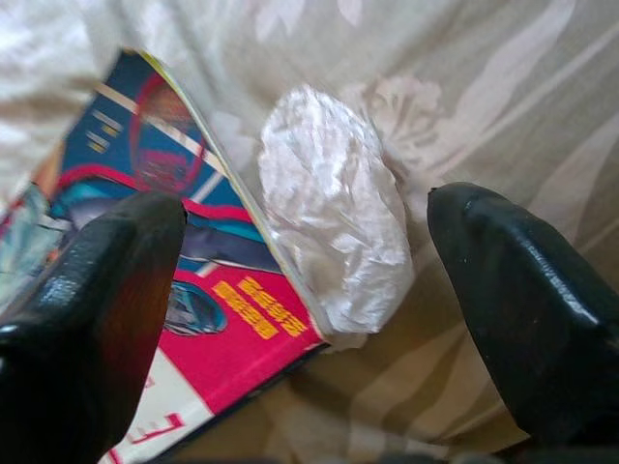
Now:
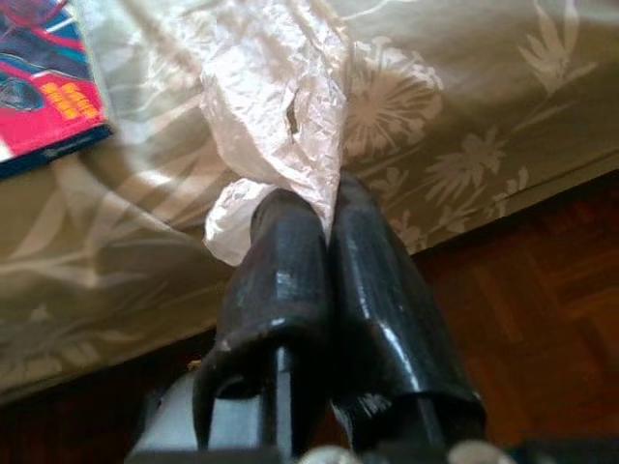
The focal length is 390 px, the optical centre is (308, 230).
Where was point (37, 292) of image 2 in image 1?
out of view
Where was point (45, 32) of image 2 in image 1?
[193, 203]
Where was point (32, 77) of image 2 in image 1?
[196, 278]
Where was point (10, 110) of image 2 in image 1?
[185, 337]
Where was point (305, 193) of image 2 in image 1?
moved
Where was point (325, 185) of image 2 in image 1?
moved
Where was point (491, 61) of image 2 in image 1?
out of view
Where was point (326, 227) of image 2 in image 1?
moved
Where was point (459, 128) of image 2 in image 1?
out of view
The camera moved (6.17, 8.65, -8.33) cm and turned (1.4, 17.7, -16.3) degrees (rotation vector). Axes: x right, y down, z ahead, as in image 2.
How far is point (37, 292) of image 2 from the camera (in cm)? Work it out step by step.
In image 1: out of view, so can't triangulate
Depth by eye ~ 23.2 cm
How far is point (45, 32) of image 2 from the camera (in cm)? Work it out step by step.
In image 1: (193, 203)
Lens distortion: small
Corrected for the turn = (193, 203) rotated by (-1.4, -17.7, 16.3) degrees = (60, 154)
Shift in y = 154 - 32 = 122 px
Pixels from centre = 154 - 230 = -76 px
Depth = (focal length * move down - pixels from centre * move ahead) / shift = (390 * 8.65 - (-76) * (-8.33)) / 122 = (3373.5 - 633.08) / 122 = 2740.42 / 122 = 22.5 cm
